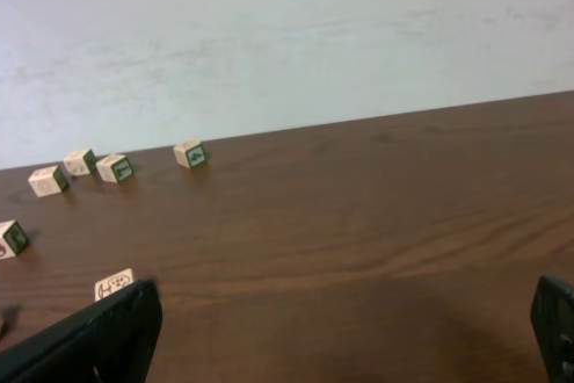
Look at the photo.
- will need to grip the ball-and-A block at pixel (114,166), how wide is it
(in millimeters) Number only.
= 43
